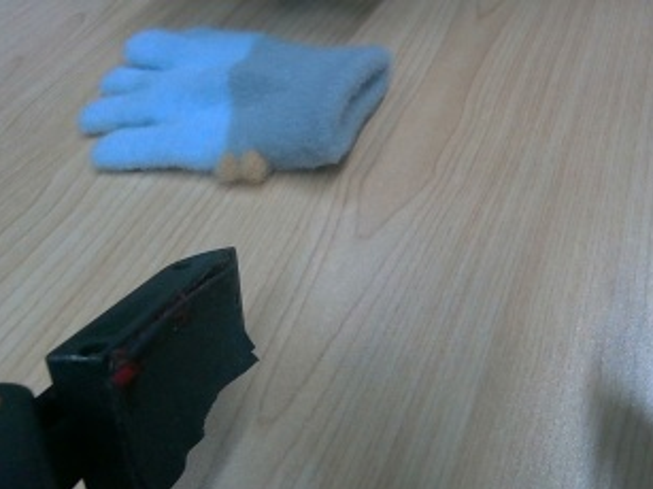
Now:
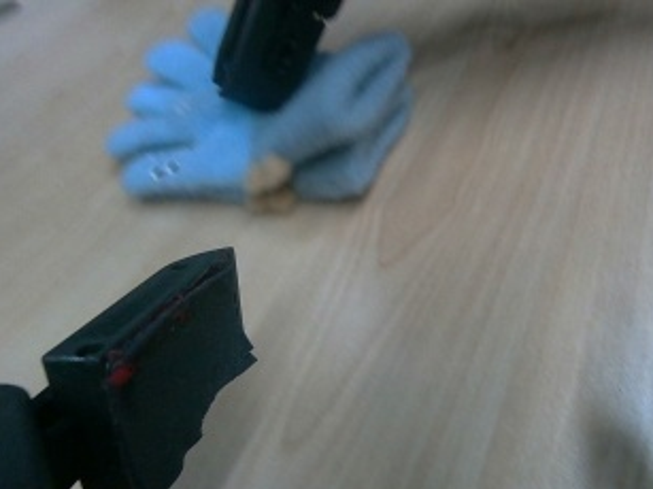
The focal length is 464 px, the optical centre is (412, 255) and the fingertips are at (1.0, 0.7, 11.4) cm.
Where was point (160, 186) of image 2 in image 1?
[131, 160]
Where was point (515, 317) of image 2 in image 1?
[496, 289]
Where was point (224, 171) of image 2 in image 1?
[199, 151]
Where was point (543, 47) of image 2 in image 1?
[528, 12]
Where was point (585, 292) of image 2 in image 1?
[567, 263]
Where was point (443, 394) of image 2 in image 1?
[422, 368]
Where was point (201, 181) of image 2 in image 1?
[174, 158]
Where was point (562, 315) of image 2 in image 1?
[544, 287]
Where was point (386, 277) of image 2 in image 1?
[363, 249]
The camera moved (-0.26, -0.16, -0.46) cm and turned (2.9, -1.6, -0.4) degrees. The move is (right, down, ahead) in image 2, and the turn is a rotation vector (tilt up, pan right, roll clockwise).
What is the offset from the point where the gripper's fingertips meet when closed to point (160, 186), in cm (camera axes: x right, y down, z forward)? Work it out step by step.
Match in image 1: (131, 160)
Lens distortion: small
With the camera's turn undone = (131, 160) rotated by (-2.9, 1.6, 0.4) degrees = (151, 184)
Parallax in x = 151 - 160 = -9 px, too small to triangulate
Depth by eye: about 17.8 cm
Right of the camera = (x - centre x) * depth / focal length = (160 - 412) * 17.8 / 464 = -9.7 cm
Down from the camera = (y - centre y) * depth / focal length = (186 - 255) * 17.8 / 464 = -2.6 cm
Offset = (right, down, depth) - fingertips = (-9.7, -2.6, 17.8) - (1.0, 0.7, 11.4) = (-10.7, -3.3, 6.4) cm
Would the fingertips close on that exact spot? no
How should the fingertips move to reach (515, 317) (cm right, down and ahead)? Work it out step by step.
Match in image 1: (496, 289)
Lens distortion: small
With the camera's turn undone = (496, 289) rotated by (-2.9, 1.6, 0.4) degrees = (510, 314)
Parallax in x = 510 - 515 = -5 px, too small to triangulate
Depth by eye: about 13.1 cm
Right of the camera = (x - centre x) * depth / focal length = (515 - 412) * 13.1 / 464 = 2.9 cm
Down from the camera = (y - centre y) * depth / focal length = (317 - 255) * 13.1 / 464 = 1.8 cm
Offset = (right, down, depth) - fingertips = (2.9, 1.8, 13.1) - (1.0, 0.7, 11.4) = (1.9, 1.1, 1.7) cm
Would the fingertips close on that exact spot? maybe
